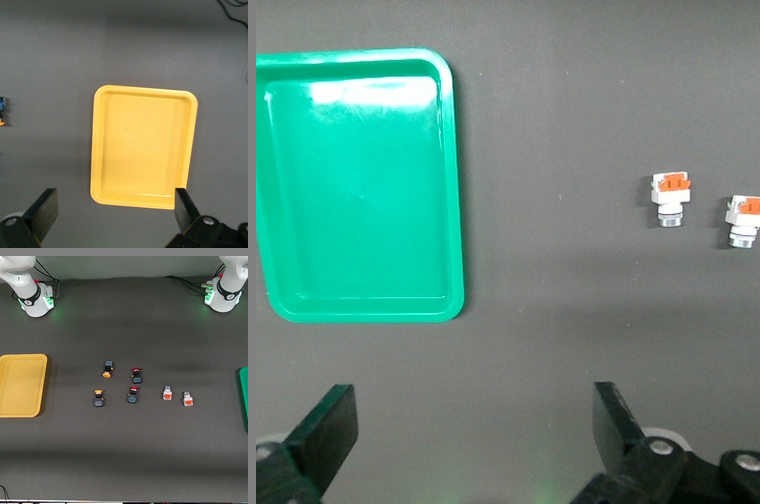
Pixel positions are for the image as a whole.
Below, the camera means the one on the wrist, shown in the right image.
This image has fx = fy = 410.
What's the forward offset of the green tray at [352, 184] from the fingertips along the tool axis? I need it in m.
0.370 m

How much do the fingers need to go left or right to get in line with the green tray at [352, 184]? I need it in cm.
Left: 18.3 cm

